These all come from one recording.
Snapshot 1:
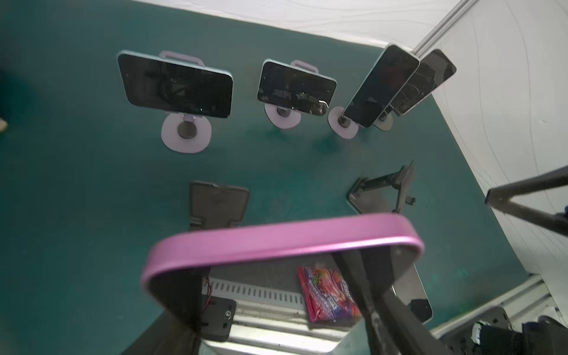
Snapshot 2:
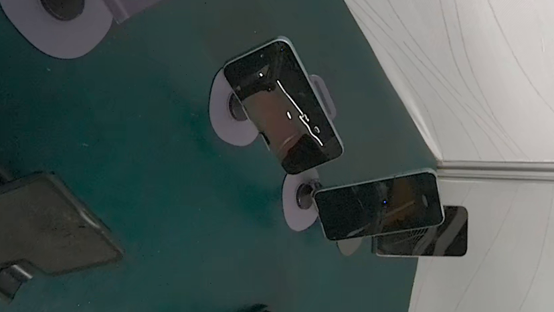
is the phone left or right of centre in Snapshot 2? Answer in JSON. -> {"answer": "right"}
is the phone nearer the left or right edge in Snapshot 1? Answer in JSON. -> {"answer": "left"}
